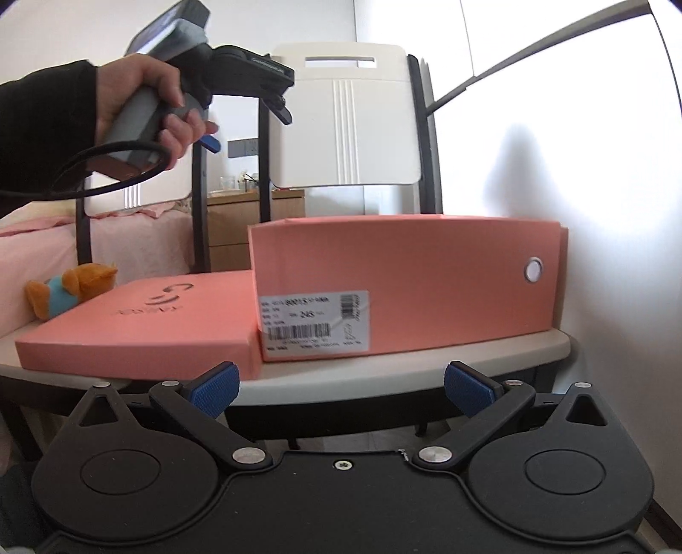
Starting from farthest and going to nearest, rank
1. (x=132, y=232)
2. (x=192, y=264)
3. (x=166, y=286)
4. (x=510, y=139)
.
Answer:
(x=192, y=264) → (x=132, y=232) → (x=166, y=286) → (x=510, y=139)

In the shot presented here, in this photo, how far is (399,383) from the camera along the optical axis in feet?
0.78

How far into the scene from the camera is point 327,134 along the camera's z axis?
547 millimetres

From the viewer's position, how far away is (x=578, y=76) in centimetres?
19.6

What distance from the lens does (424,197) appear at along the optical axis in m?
0.59

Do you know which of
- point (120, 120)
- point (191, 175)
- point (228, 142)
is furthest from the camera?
point (228, 142)

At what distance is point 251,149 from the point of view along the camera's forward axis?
132.9 centimetres

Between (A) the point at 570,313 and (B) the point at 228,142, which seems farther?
(B) the point at 228,142

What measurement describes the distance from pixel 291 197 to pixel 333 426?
863mm

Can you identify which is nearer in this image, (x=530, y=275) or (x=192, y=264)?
(x=530, y=275)

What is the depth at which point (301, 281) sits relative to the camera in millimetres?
246

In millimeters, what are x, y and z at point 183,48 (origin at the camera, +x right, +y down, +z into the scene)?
(-122, -178, 164)

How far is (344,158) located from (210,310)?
385mm

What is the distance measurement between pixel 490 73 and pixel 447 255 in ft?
1.03

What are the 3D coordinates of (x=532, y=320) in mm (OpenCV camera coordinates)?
(188, 34, 279)

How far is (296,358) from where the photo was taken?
0.26m

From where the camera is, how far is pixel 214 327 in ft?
0.84

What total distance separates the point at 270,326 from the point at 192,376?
78mm

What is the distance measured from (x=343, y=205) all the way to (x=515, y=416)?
4.683ft

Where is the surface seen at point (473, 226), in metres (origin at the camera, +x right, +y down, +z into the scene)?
(0.109, -0.051, 0.252)

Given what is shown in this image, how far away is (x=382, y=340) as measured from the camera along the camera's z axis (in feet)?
0.87

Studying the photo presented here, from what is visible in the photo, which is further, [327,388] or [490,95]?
[490,95]

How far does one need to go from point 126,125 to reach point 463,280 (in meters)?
0.29
